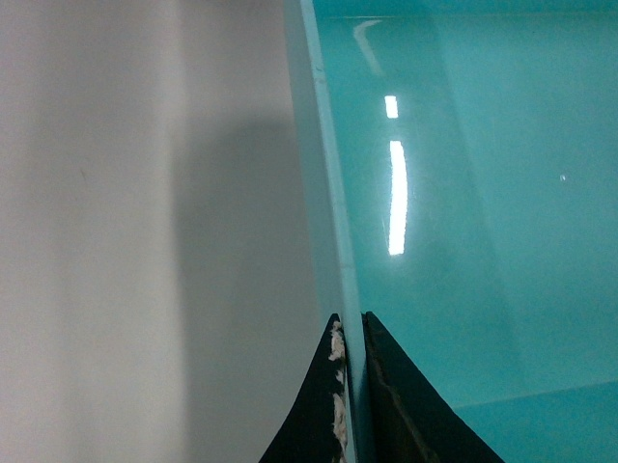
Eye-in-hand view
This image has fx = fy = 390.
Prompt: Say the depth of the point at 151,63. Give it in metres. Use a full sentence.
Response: The distance from the camera to the point at 151,63 is 0.29 metres.

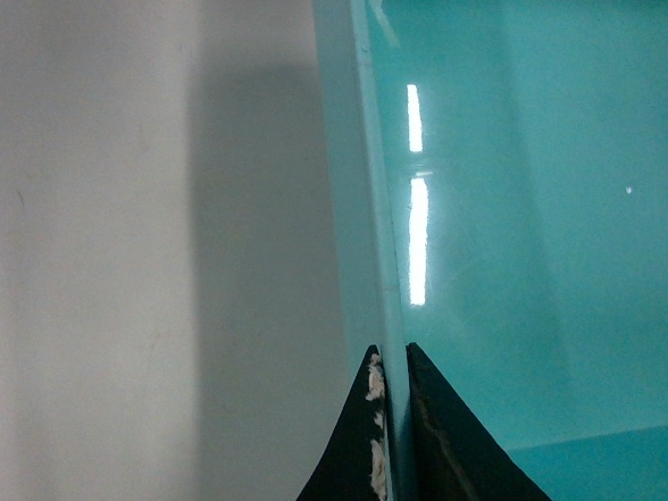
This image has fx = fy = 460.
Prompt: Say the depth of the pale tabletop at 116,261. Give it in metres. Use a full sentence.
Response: The distance from the camera to the pale tabletop at 116,261 is 0.23 metres.

